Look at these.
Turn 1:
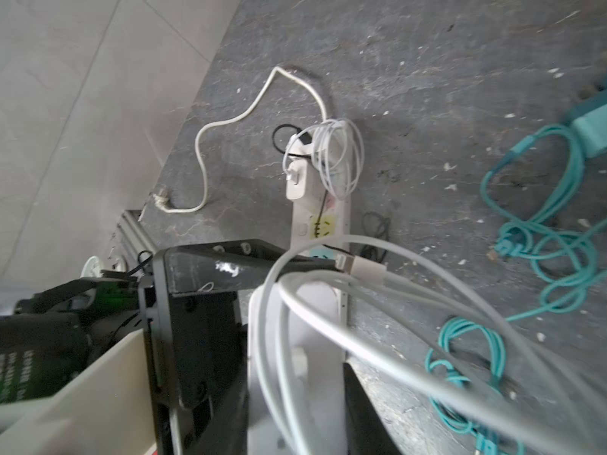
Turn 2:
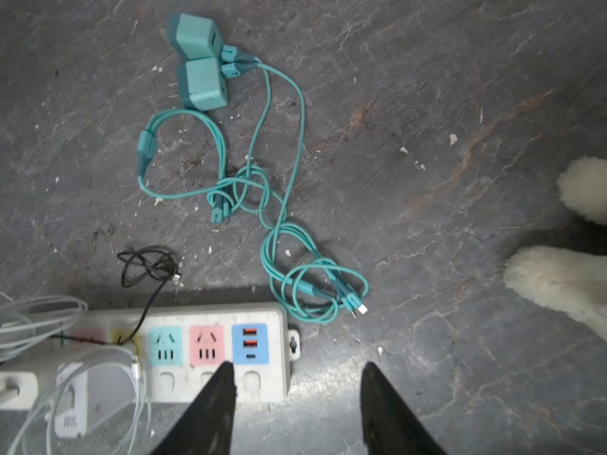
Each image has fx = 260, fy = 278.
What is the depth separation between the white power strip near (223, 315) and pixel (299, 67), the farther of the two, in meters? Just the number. 0.036
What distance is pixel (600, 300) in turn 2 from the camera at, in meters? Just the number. 0.179
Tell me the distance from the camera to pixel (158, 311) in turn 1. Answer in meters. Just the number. 0.123
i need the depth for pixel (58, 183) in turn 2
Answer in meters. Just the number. 0.297
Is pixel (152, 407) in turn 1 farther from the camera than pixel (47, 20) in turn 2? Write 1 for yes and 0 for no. 0
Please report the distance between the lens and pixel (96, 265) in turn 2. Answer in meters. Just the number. 0.286
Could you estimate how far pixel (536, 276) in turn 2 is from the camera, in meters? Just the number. 0.215
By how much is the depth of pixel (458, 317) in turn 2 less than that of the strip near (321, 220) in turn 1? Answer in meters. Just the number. 0.099
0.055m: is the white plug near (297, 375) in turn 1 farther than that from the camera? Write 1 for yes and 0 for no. 1
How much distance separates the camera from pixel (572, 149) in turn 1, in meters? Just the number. 0.242
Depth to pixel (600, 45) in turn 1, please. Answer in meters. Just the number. 0.255
